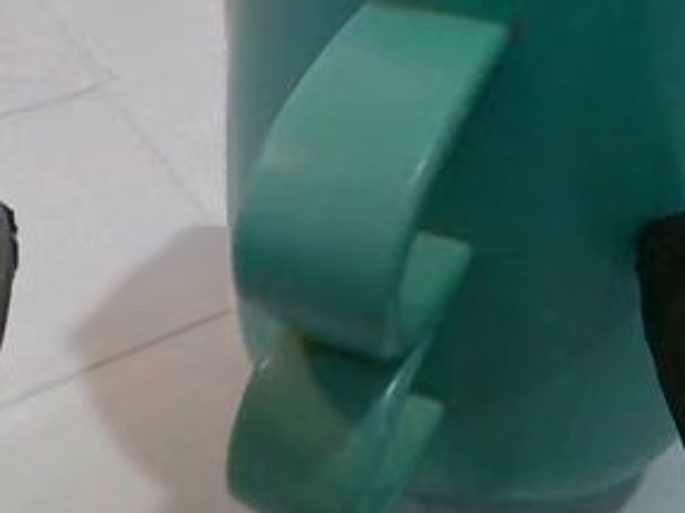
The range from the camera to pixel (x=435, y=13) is 10 cm.
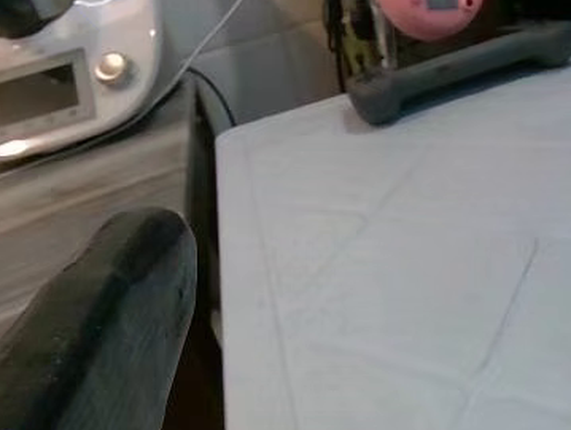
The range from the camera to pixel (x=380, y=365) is 27 cm.
